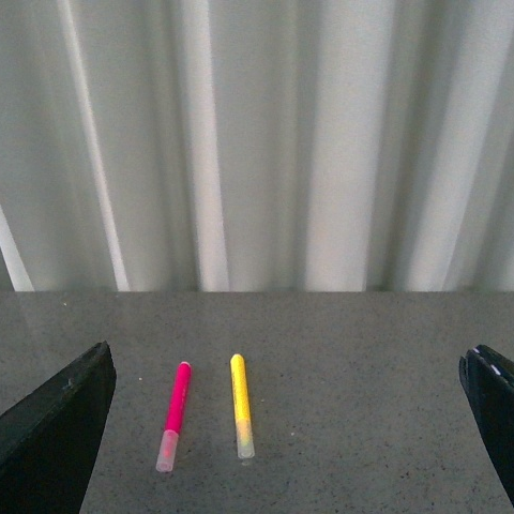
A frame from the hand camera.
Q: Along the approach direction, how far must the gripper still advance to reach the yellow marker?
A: 25.2 cm
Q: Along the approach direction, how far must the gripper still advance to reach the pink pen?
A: 21.1 cm
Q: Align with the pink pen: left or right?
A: Left
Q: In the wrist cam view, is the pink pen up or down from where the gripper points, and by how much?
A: 28.3 cm down
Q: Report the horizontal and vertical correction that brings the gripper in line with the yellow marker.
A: 1.6 cm left, 28.1 cm down
